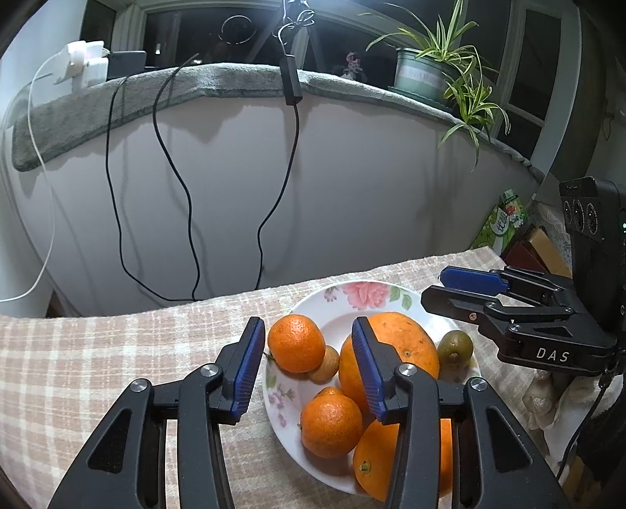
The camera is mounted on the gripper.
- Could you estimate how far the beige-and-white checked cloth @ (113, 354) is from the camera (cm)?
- Approx. 14.1cm.
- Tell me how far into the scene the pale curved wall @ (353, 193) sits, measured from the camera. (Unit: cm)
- Approx. 42.3cm.
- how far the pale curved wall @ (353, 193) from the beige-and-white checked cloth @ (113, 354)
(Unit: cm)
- Approx. 41.4cm.
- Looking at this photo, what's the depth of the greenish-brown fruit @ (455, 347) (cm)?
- Approx. 15.6cm.
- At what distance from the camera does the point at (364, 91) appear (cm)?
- Approx. 29.0cm.
